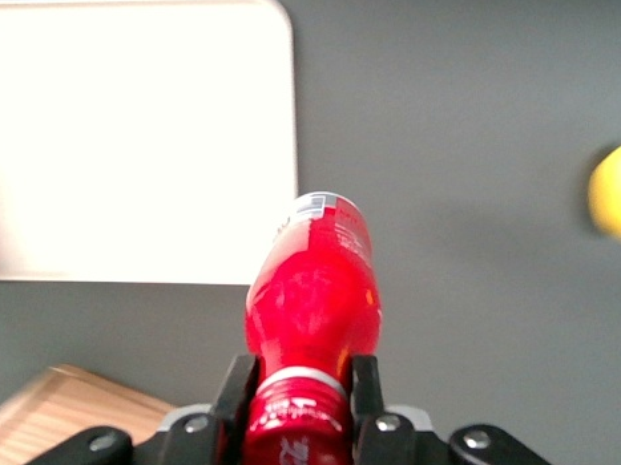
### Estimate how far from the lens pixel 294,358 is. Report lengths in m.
about 0.14 m

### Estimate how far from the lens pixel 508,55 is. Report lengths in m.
about 0.43 m

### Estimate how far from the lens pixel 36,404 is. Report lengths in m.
about 0.52 m

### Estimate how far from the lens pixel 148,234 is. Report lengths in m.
about 0.50 m

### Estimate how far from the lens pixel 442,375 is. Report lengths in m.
about 0.52 m

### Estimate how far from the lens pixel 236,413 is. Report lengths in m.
about 0.13 m

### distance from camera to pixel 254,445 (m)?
about 0.12 m

